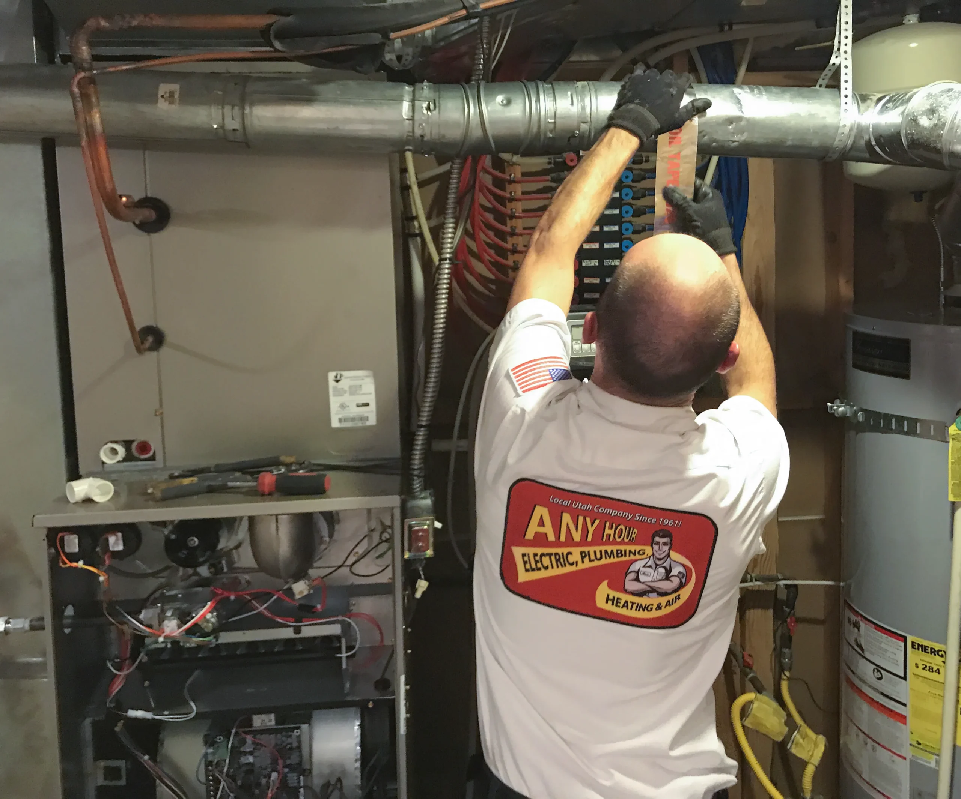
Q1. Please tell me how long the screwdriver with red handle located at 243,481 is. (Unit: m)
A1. 0.25 m

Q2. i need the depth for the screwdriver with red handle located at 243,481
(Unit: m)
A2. 1.42 m

